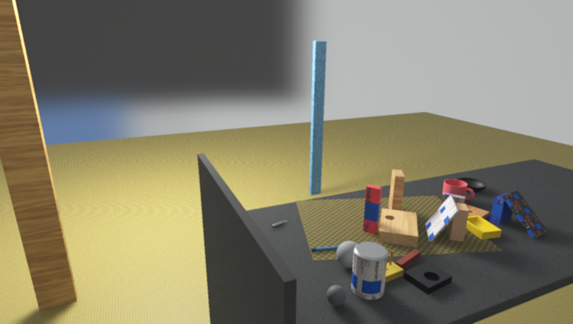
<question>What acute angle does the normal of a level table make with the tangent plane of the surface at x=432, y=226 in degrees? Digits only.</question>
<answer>29</answer>
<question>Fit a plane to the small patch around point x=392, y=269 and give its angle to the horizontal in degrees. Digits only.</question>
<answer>1</answer>
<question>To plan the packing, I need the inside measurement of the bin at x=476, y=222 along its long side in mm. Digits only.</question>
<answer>85</answer>
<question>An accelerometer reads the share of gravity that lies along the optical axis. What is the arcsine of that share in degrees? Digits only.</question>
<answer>18</answer>
